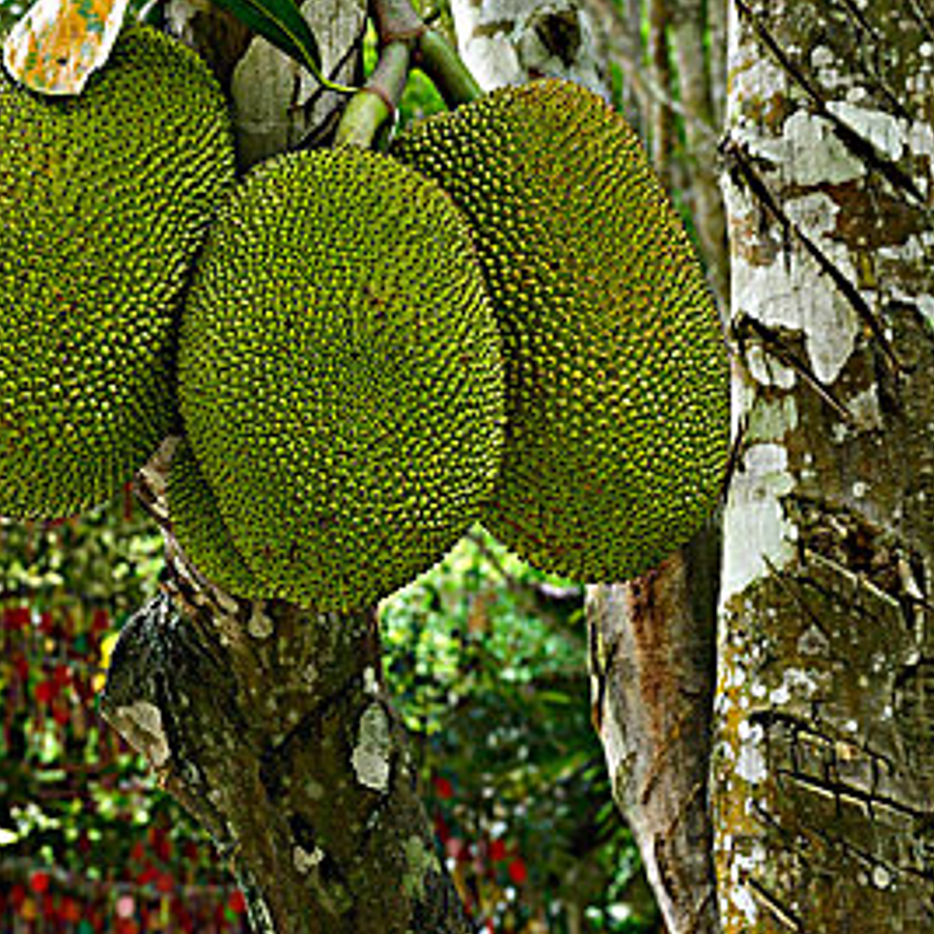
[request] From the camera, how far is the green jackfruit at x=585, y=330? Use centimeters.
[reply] 174.4 cm
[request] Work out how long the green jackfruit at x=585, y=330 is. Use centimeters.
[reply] 34.0 cm
